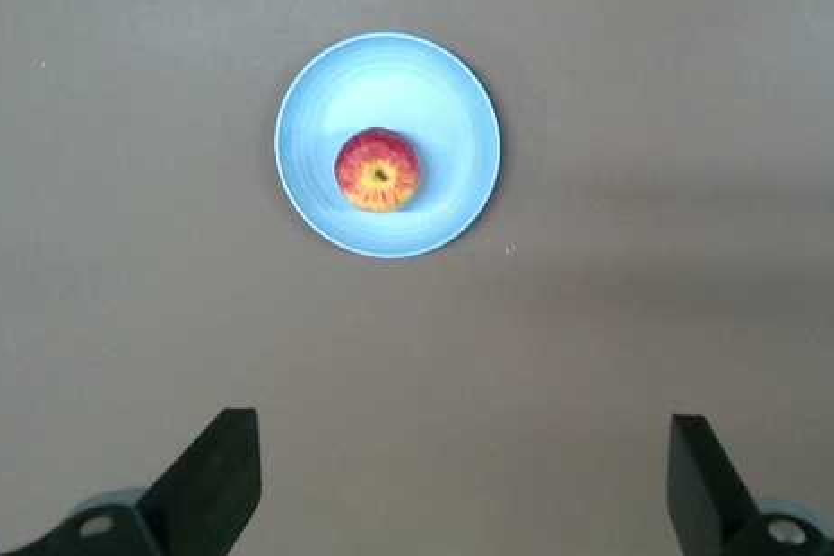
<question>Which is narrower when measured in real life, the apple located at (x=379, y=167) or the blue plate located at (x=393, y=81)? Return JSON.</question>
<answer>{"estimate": "apple"}</answer>
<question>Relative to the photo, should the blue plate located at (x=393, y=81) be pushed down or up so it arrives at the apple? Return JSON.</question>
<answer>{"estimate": "down"}</answer>
